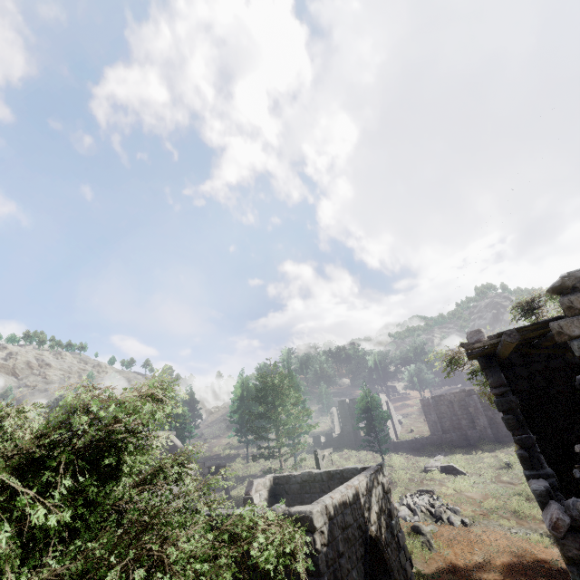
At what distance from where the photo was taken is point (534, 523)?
16469mm

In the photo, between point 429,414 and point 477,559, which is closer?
point 477,559

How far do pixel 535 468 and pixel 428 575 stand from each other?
9232 mm

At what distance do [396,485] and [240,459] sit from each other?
2460 centimetres

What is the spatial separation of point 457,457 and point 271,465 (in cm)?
2106

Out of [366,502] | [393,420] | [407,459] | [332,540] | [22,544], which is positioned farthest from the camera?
[393,420]

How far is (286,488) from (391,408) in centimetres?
3778

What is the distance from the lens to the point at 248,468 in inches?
1443

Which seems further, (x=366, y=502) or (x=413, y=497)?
(x=413, y=497)

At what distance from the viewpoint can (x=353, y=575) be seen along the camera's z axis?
7.66 m

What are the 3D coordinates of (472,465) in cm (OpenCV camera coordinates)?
(1719, 1651, 2730)

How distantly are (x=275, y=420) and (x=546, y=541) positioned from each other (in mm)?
17483

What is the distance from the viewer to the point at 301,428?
26.1 metres

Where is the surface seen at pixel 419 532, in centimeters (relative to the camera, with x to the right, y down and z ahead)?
(687, 1290, 1544)

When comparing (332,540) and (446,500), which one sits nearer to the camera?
(332,540)

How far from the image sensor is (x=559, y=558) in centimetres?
1298

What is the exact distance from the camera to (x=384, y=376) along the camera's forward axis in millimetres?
76312

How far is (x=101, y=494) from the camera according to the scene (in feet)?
12.2

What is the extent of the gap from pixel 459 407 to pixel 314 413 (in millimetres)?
44153

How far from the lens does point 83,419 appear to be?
11.3 feet

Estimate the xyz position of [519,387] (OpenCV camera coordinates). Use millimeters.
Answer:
(7798, 3307, 9844)

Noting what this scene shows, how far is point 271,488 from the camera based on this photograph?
45.1ft

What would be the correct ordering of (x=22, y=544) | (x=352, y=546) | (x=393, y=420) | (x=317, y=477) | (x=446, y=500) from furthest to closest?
(x=393, y=420)
(x=446, y=500)
(x=317, y=477)
(x=352, y=546)
(x=22, y=544)
